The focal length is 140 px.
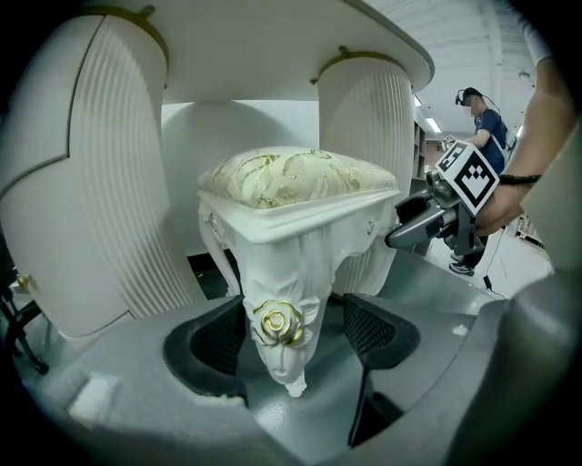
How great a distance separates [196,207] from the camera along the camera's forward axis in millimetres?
516

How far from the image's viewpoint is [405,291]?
0.44 meters

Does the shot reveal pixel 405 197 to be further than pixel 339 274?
No

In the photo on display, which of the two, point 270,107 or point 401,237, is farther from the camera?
point 270,107

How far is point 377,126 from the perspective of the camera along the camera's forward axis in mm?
232

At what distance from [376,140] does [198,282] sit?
31.36 inches

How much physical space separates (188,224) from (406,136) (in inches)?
31.97

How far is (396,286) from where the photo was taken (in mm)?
469

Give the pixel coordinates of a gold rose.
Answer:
(275, 321)

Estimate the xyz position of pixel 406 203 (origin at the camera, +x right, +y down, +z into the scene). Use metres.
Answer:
(0.215, -0.053, 0.215)

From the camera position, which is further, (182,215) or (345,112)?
(182,215)

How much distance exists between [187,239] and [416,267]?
3.722 ft

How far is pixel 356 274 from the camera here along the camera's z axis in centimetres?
39.1

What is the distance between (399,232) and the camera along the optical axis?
0.18m

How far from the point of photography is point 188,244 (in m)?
0.55

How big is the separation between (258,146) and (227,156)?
14.0cm

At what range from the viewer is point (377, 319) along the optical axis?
0.06 meters

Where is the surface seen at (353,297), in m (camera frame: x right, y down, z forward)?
(0.040, 0.044, 0.083)
